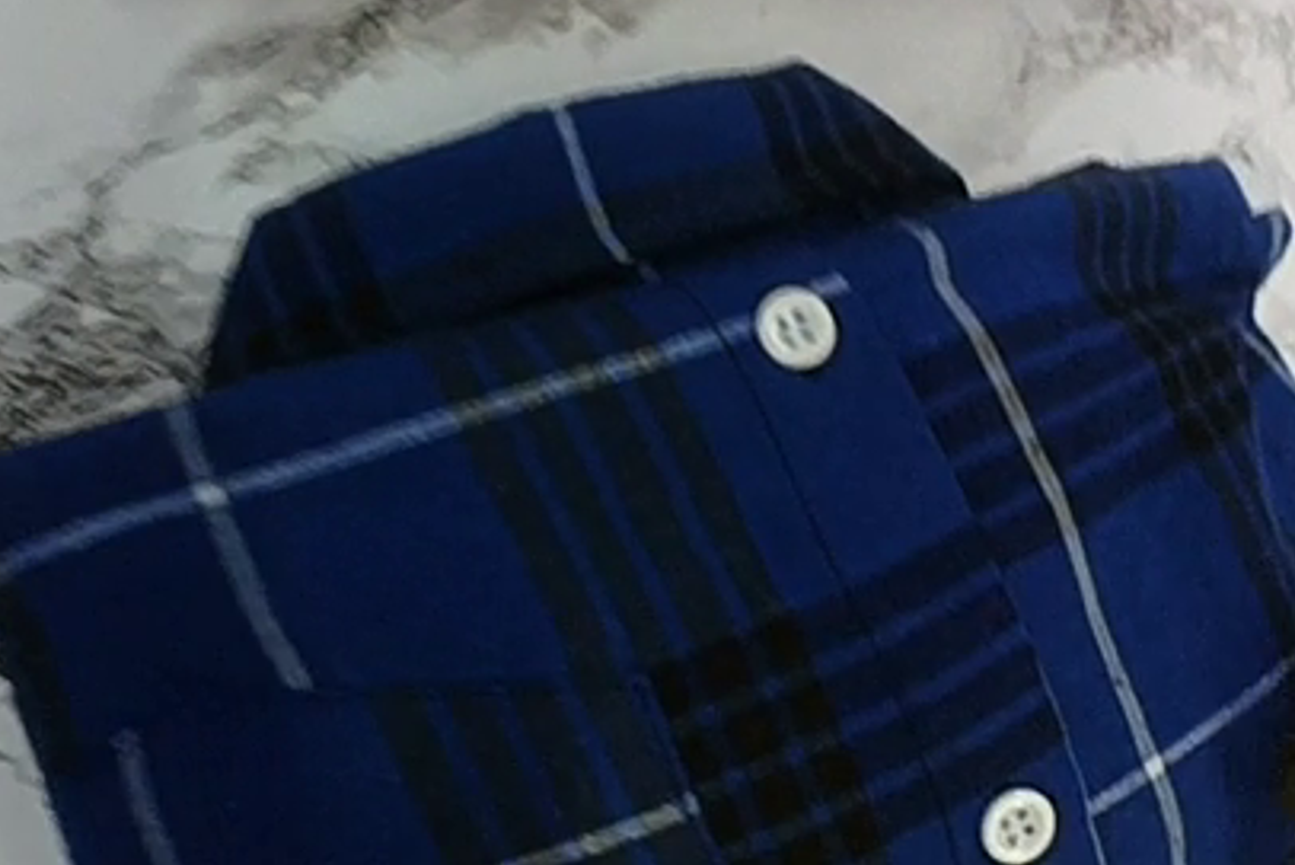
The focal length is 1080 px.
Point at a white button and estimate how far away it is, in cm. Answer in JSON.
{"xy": [792, 320], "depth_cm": 17.1}
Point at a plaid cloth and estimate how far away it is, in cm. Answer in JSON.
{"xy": [537, 601], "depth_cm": 14.9}
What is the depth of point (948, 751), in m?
0.15
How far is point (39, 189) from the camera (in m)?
0.19
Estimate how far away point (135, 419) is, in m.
0.15
